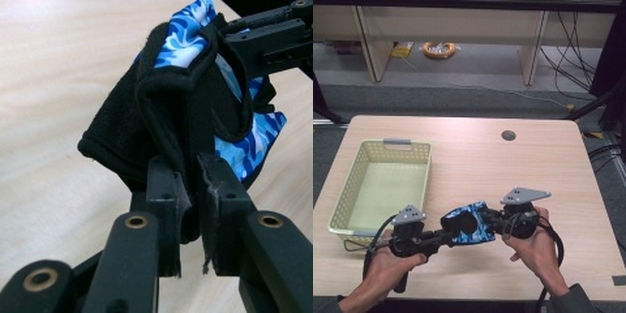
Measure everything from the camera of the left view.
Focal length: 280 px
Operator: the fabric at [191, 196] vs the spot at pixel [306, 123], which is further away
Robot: My answer is the spot at pixel [306, 123].
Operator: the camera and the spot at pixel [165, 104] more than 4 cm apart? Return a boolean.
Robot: true
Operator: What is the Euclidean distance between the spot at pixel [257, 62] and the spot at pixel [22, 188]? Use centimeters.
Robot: It's about 16.5 cm.
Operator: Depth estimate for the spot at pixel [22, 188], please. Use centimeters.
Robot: Approximately 19.2 cm.
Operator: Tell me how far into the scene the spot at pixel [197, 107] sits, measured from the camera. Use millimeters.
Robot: Its depth is about 95 mm.
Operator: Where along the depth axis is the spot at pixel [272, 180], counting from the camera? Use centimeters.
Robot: Estimated at 28.0 cm.
